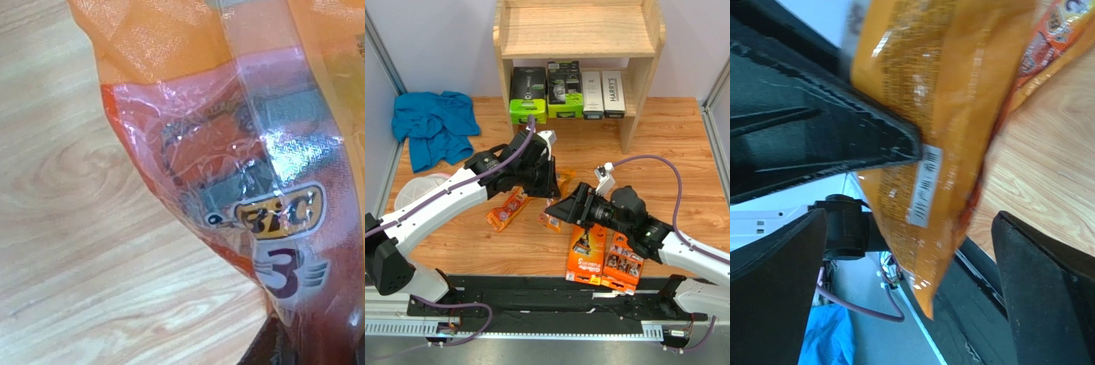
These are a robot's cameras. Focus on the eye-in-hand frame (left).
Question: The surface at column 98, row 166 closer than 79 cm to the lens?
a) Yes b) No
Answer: a)

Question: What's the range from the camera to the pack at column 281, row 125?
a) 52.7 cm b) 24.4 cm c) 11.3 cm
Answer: c)

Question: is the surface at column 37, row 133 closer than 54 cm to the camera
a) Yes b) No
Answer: a)

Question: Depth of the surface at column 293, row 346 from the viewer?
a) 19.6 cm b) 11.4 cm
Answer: b)

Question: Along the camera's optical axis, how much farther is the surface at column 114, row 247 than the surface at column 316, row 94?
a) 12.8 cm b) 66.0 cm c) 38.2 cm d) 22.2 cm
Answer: d)

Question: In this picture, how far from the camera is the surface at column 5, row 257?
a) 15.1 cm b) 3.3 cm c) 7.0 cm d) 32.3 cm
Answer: d)

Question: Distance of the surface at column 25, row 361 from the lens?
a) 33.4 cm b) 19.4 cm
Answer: a)

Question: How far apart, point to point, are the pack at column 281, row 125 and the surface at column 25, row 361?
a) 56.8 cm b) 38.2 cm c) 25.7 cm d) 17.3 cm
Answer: c)

